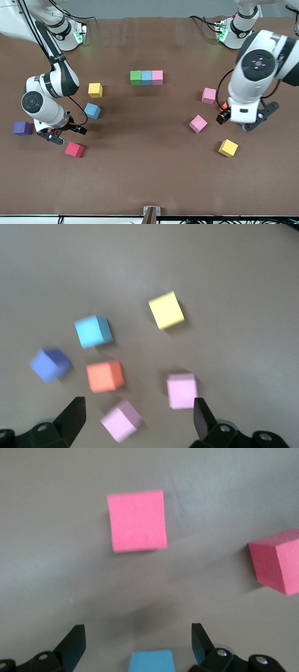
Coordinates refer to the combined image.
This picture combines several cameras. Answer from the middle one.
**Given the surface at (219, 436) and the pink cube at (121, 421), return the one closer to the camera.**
Closer: the surface at (219, 436)

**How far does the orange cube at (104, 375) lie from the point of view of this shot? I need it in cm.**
I'd say 44.3 centimeters.

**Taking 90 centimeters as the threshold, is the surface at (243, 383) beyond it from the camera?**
No

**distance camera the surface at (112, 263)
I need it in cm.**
It's 49.2 centimeters away.

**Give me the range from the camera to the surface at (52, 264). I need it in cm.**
Maybe 52.9 centimeters.

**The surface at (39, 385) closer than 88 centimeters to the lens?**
Yes

